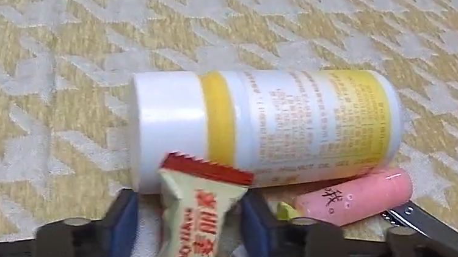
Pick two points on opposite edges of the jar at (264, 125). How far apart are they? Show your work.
Actual size ≈ 4.2 cm
Endpoints: (263, 71), (267, 185)
Size in pixels = sqrt((267 - 263)^2 + (185 - 71)^2) = 114 px
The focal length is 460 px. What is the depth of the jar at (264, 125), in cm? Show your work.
Depth = focal length * actual size / size in pixels = 460 * 4.2 / 114 = 16.9 cm
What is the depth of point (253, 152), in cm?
15.4
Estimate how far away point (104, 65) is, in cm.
21.8
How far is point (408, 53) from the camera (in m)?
0.27
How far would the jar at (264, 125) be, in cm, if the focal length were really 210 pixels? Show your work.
Depth = focal length * actual size / size in pixels = 210 * 4.2 / 114 = 7.7 cm
